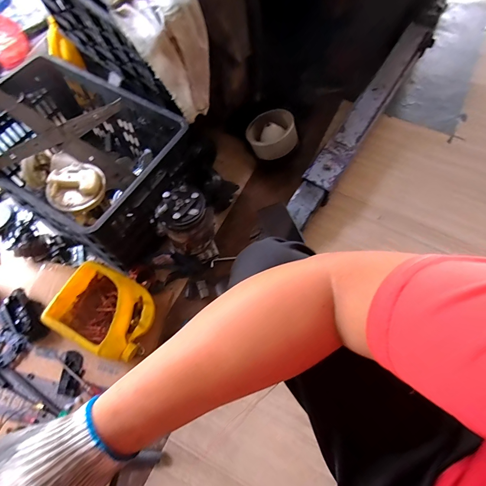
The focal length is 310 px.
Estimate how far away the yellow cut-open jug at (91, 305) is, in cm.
74.4
